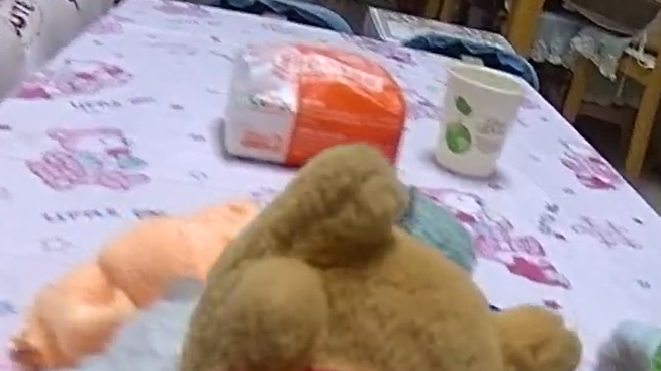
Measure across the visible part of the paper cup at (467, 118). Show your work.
Physical size ≈ 5.2 cm
Endpoints: (442, 111), (508, 131)
Size in pixels = √((508 − 442)² + (131 − 111)²) = 69 px
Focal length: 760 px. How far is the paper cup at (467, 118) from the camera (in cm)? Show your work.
Depth = focal length × physical size ÷ size in pixels = 760 × 5.2 ÷ 69 = 57.3 cm
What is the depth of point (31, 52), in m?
1.052
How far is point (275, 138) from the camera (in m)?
0.486
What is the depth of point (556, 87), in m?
2.263
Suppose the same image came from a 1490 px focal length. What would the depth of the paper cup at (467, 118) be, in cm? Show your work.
Depth = focal length × physical size ÷ size in pixels = 1490 × 5.2 ÷ 69 = 112.3 cm
